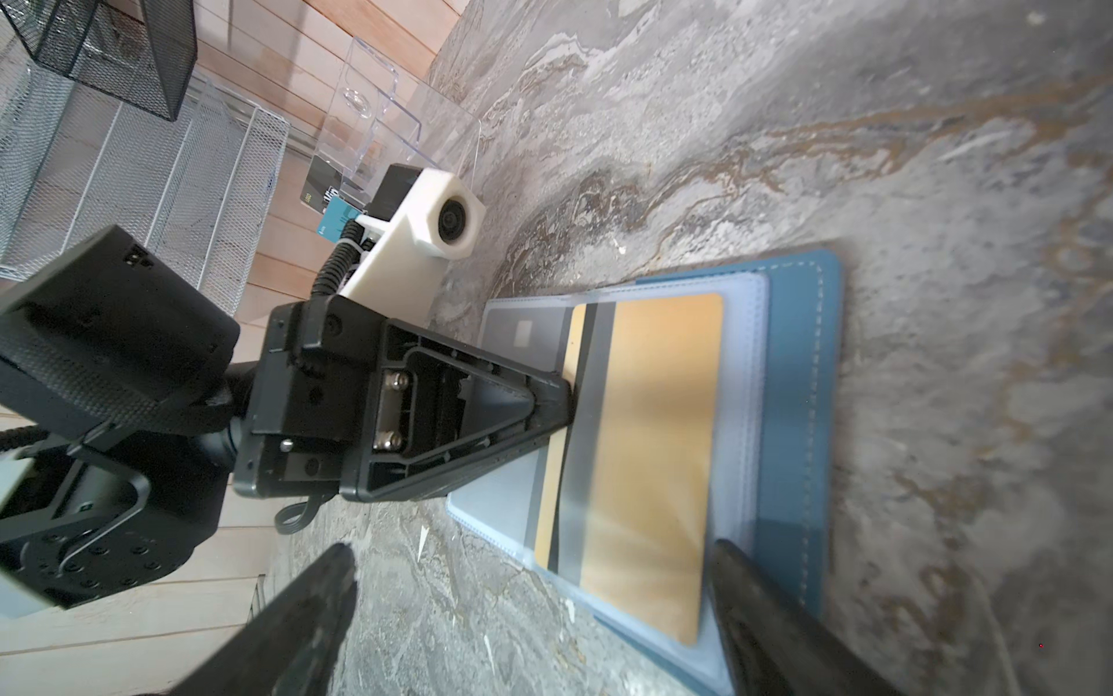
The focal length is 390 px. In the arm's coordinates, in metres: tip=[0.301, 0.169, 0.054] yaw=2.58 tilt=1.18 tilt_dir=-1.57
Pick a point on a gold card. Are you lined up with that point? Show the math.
Gold card: pixel (651, 451)
Spot straight below the gripper: (615, 556)
Offset right in the picture: about 0.017 m
Offset up in the picture: about 0.025 m
Picture right, in the arm's axes = (cos(yaw), sin(yaw)) = (cos(2.58), sin(2.58)) = (-0.846, 0.533)
Picture up, in the arm's axes = (-sin(yaw), cos(yaw)) = (-0.533, -0.846)
Move = offset right * picture right + offset up * picture up = 0.017 * (-0.846, 0.533) + 0.025 * (-0.533, -0.846) = (-0.028, -0.012) m
New position = tip + move = (0.301, 0.169) + (-0.028, -0.012) = (0.273, 0.157) m
Length of the move = sqrt((-0.028)^2 + (-0.012)^2) = 0.030 m
Lined up (within 0.02 m)? 0.030 >= 0.02, so no
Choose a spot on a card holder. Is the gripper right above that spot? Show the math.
Card holder: pixel (800, 422)
Spot straight below the gripper: (615, 556)
Offset right in the picture: about 0.054 m
Offset up in the picture: about 0.027 m
Picture right, in the arm's axes = (cos(yaw), sin(yaw)) = (cos(2.58), sin(2.58)) = (-0.846, 0.533)
Picture up, in the arm's axes = (-sin(yaw), cos(yaw)) = (-0.533, -0.846)
Move = offset right * picture right + offset up * picture up = 0.054 * (-0.846, 0.533) + 0.027 * (-0.533, -0.846) = (-0.060, 0.006) m
New position = tip + move = (0.301, 0.169) + (-0.060, 0.006) = (0.241, 0.175) m
Length of the move = sqrt((-0.060)^2 + 0.006^2) = 0.060 m
Lined up (within 0.02 m)? 0.060 >= 0.02, so no
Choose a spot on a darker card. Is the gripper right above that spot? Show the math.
Darker card: pixel (519, 337)
Spot straight below the gripper: (615, 556)
Offset right in the picture: about -0.039 m
Offset up in the picture: about 0.078 m
Picture right, in the arm's axes = (cos(yaw), sin(yaw)) = (cos(2.58), sin(2.58)) = (-0.846, 0.533)
Picture up, in the arm's axes = (-sin(yaw), cos(yaw)) = (-0.533, -0.846)
Move = offset right * picture right + offset up * picture up = -0.039 * (-0.846, 0.533) + 0.078 * (-0.533, -0.846) = (-0.009, -0.087) m
New position = tip + move = (0.301, 0.169) + (-0.009, -0.087) = (0.292, 0.082) m
Length of the move = sqrt((-0.009)^2 + (-0.087)^2) = 0.087 m
Lined up (within 0.02 m)? 0.087 >= 0.02, so no
